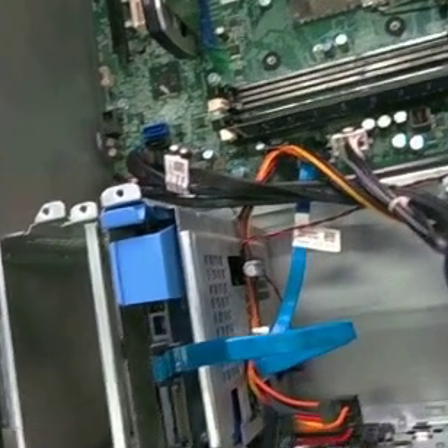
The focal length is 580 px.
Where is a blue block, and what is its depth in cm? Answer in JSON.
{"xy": [144, 261], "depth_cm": 23.1}
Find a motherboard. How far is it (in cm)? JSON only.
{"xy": [265, 21], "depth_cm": 36.6}
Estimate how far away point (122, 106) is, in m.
0.40
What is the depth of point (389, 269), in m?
0.35
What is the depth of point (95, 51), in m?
0.40
